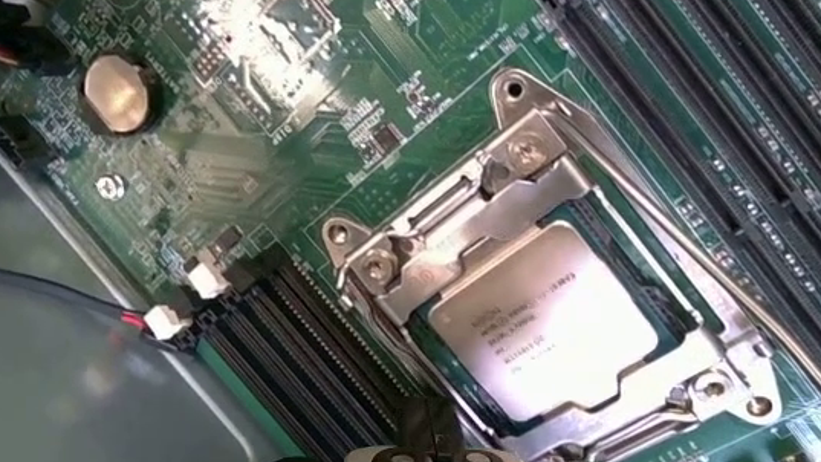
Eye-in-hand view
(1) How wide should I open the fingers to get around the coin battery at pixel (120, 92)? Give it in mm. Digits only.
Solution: 21
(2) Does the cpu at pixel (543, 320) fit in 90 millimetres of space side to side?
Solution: Yes
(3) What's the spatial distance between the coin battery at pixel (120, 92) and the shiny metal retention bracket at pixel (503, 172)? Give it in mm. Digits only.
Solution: 102
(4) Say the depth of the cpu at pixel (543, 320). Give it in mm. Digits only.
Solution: 143
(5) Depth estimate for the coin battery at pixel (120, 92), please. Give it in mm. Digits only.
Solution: 158
